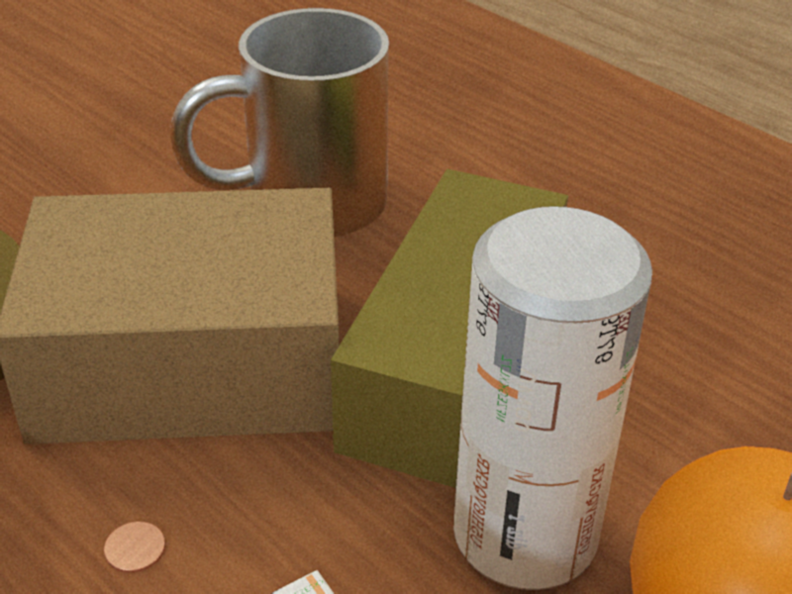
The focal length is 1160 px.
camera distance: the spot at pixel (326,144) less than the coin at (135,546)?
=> Nope
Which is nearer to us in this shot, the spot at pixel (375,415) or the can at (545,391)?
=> The can at (545,391)
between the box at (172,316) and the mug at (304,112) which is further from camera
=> The mug
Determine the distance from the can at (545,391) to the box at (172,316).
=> 15.7 cm
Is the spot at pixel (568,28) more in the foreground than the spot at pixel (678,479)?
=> Nope
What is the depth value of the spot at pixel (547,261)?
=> 34.0 cm
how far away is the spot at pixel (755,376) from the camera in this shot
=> 49.7 cm
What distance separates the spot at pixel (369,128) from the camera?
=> 54.1 cm
